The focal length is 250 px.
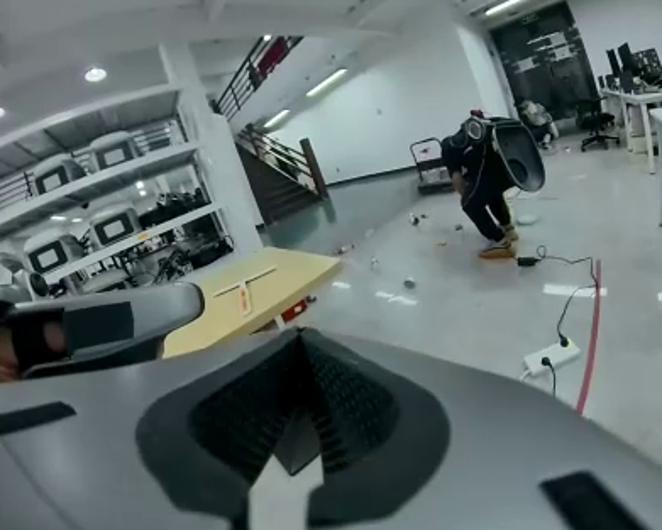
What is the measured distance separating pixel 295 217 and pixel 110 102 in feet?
11.78

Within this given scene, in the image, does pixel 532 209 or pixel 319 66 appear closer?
pixel 532 209

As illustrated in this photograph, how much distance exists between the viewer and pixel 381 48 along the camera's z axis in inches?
137.08

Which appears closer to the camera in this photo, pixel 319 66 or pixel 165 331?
pixel 165 331

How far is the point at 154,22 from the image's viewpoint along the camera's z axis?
1254mm

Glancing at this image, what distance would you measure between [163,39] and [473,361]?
3.09 m

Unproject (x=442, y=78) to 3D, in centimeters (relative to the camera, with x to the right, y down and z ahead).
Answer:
(184.6, -280.6, 320.6)

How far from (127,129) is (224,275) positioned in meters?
1.59

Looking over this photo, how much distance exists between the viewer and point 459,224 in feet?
7.98

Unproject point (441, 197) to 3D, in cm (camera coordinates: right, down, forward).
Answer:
(155.0, -89.3, 337.6)

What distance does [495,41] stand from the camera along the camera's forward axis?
369.4 centimetres

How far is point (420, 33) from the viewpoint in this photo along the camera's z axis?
2.95 meters

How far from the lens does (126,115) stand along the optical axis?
124.3 centimetres

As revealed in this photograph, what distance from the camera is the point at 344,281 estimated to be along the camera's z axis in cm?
223.7

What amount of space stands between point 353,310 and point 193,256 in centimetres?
120.3

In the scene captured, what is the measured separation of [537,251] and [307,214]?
3578mm

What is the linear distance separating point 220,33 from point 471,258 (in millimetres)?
3034

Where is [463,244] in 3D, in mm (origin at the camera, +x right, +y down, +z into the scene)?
(1116, -140, 2077)

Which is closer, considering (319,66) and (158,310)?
(158,310)

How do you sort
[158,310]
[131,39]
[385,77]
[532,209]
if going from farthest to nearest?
[385,77], [532,209], [131,39], [158,310]

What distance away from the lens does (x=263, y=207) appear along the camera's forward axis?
4.54 metres

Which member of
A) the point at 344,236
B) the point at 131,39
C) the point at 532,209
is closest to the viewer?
the point at 131,39

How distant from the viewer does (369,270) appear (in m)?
2.28
